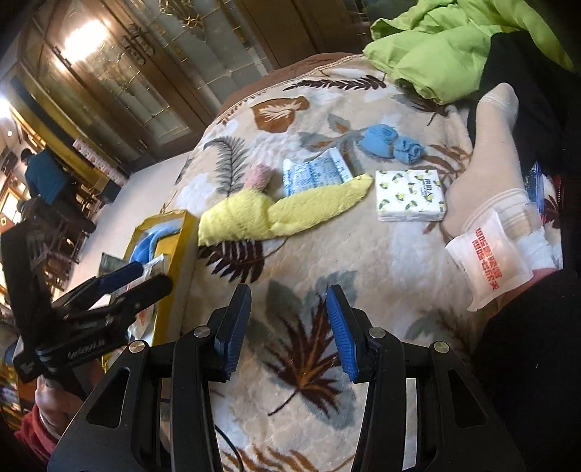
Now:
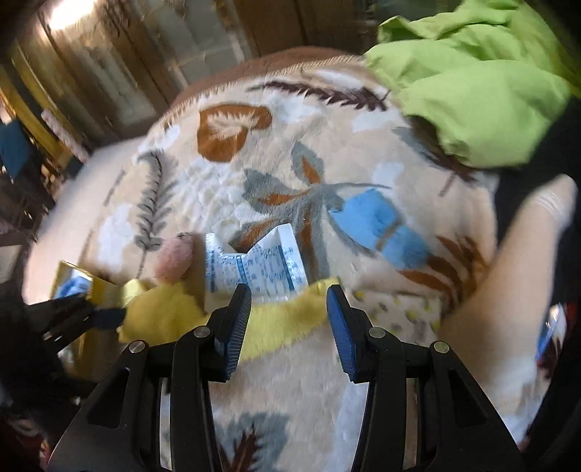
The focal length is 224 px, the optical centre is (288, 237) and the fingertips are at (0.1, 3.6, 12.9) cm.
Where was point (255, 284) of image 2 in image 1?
[320, 180]
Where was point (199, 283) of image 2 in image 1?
[279, 194]
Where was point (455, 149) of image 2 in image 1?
[427, 93]
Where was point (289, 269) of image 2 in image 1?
[339, 172]
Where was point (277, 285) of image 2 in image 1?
[333, 179]
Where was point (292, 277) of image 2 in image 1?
[342, 176]
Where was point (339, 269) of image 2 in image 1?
[371, 171]
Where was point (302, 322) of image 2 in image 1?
[353, 194]
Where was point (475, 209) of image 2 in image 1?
[453, 128]
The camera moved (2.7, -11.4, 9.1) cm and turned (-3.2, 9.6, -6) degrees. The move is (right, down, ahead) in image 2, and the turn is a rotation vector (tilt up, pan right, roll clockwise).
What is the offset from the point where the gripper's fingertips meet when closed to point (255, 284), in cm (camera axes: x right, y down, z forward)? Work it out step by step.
In image 1: (320, 180)
Lens distortion: small
Without the rotation = (320, 180) rotated by (3.2, -9.6, 6) degrees = (289, 169)
Parallax in y = 169 - 284 = -115 px
Pixels from centre = 169 - 237 = -68 px
Depth = (focal length * move down - pixels from centre * move ahead) / parallax = (224 * (-11.4) - (-68) * 9.1) / (-115) = (-2553.6 - (-618.8)) / (-115) = -1934.8 / (-115) = 16.8 cm
Right of the camera = (x - centre x) * depth / focal length = (255 - 288) * 16.8 / 224 = -2.5 cm
Down from the camera = (y - centre y) * depth / focal length = (284 - 237) * 16.8 / 224 = 3.5 cm
Offset = (right, down, depth) - fingertips = (-2.5, 3.5, 16.8) - (0.1, 3.6, 12.9) = (-2.6, -0.1, 3.9) cm
Between the fingers? no
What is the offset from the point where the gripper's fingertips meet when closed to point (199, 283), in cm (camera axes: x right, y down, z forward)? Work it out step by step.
In image 1: (279, 194)
Lens distortion: small
Without the rotation = (279, 194) rotated by (3.2, -9.6, 6) degrees = (246, 177)
Parallax in y = 177 - 283 = -106 px
Pixels from centre = 177 - 237 = -60 px
Depth = (focal length * move down - pixels from centre * move ahead) / parallax = (224 * (-11.4) - (-60) * 9.1) / (-106) = (-2553.6 - (-546)) / (-106) = -2007.6 / (-106) = 18.9 cm
Right of the camera ≈ -8.1 cm
Down from the camera ≈ 4.2 cm
Offset = (right, down, depth) - fingertips = (-8.1, 4.2, 18.9) - (0.1, 3.6, 12.9) = (-8.2, 0.6, 6.0) cm
Between the fingers? no
